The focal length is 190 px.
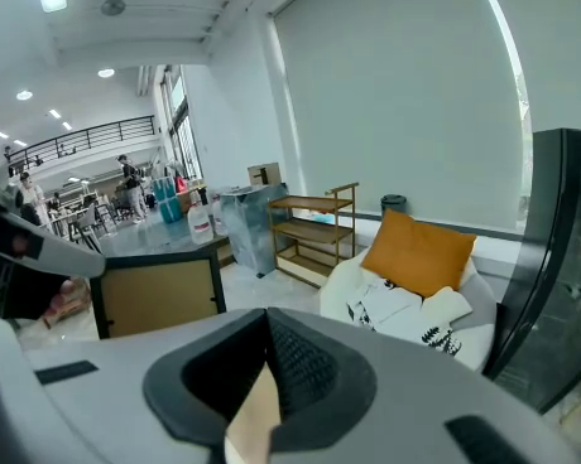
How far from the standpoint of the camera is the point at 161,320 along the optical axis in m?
0.18

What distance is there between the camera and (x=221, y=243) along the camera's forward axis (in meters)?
2.27

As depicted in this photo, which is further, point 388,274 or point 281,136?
point 281,136

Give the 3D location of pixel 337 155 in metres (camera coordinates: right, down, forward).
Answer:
(0.402, -0.629, 1.506)

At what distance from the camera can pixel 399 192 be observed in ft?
4.16

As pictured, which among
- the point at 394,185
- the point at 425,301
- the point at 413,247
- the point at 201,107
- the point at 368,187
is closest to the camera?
the point at 425,301

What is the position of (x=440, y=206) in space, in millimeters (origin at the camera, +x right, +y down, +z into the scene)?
(989, -157, 1099)

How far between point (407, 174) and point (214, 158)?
2635mm

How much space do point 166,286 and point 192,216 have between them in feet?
7.11

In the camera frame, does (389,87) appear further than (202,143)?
No

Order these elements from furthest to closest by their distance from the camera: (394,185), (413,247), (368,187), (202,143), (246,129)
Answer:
1. (202,143)
2. (246,129)
3. (368,187)
4. (394,185)
5. (413,247)

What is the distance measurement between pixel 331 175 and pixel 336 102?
1.993 feet

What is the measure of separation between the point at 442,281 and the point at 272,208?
4.231 ft

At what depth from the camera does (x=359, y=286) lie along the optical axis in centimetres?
106.1

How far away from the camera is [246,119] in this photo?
1.84m

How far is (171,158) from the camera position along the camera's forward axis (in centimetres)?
512.7

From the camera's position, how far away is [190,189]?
3.50m

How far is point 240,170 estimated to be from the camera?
2.29m

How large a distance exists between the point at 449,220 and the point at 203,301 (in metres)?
1.45

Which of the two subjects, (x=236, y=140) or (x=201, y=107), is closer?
(x=236, y=140)

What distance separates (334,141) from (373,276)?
1.09m

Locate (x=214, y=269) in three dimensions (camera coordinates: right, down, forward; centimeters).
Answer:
(-10.0, 5.0, 23.7)

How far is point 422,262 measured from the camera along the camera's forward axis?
0.91 metres
